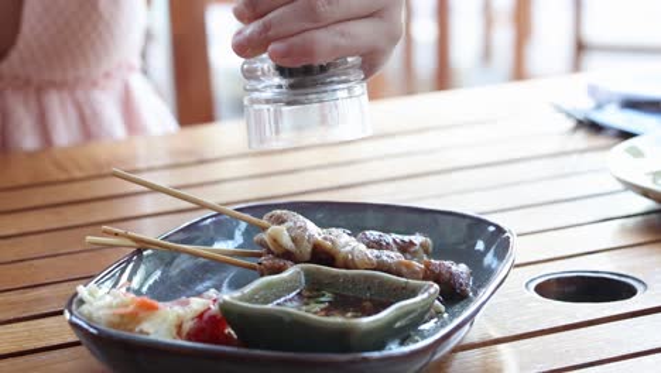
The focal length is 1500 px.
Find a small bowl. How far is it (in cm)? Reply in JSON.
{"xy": [325, 329], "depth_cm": 60.0}
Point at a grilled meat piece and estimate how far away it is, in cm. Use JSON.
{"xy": [355, 253], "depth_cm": 69.8}
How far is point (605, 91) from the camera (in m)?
1.112
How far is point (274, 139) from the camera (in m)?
0.876
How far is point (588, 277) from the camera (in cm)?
74.7
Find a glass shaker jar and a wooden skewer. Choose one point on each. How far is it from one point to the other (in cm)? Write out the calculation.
Glass shaker jar: pixel (304, 103), depth ~ 84.2 cm
Wooden skewer: pixel (201, 202), depth ~ 73.4 cm
Offset in the image plane ~ 7.3 cm
Depth offset = 84.2 - 73.4 = 10.8 cm
Straight-line distance = sqrt(offset in the image plane**2 + depth offset**2) = sqrt(7.3**2 + 10.8**2) = 13.0 cm
